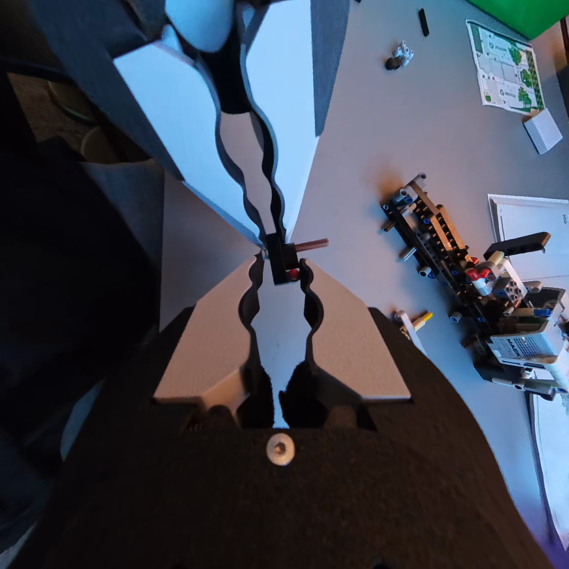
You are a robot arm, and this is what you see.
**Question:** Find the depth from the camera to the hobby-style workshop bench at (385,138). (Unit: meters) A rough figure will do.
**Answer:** approximately 0.24 m

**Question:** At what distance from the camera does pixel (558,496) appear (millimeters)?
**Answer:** approximately 257 mm

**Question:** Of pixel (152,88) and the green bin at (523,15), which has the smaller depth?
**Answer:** pixel (152,88)

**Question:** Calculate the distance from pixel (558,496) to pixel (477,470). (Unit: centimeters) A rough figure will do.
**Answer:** approximately 38 cm

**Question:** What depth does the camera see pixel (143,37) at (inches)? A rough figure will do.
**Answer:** approximately 3 in

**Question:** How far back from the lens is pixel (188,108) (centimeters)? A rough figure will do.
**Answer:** approximately 9 cm

